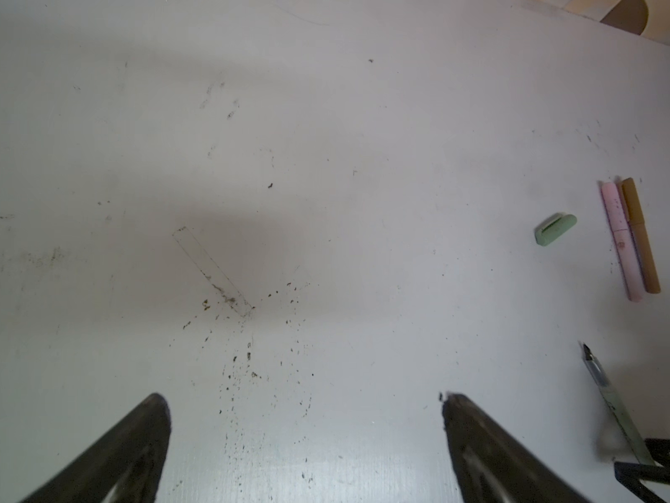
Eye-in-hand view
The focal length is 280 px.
With respect to the fingertips, the pink pen located at (x=620, y=243) shows up on the right side of the frame.
To line up with the stubby rounded green cap located at (x=555, y=229), the gripper should sidestep right.
